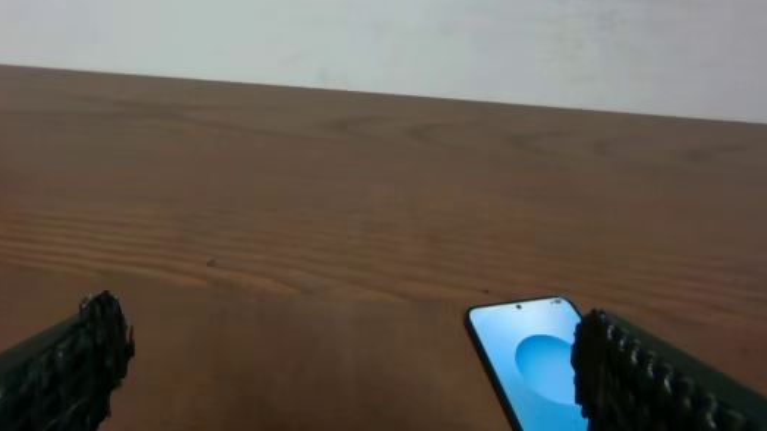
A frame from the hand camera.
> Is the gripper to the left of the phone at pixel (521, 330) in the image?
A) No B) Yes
B
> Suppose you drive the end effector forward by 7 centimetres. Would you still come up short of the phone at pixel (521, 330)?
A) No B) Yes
B
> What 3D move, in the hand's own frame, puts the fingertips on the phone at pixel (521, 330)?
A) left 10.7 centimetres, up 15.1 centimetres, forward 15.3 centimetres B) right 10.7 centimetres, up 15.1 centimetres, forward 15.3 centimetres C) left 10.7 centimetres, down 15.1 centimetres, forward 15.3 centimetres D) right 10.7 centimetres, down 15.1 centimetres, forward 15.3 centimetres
D
